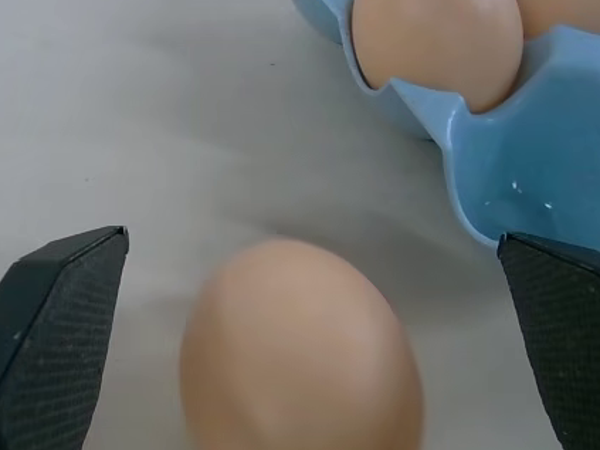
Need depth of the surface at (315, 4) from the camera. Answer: approx. 147 mm
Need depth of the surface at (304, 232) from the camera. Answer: approx. 136 mm
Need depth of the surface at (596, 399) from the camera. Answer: approx. 75 mm
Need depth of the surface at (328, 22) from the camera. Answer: approx. 147 mm
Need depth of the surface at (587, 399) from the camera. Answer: approx. 77 mm
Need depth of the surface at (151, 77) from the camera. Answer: approx. 164 mm
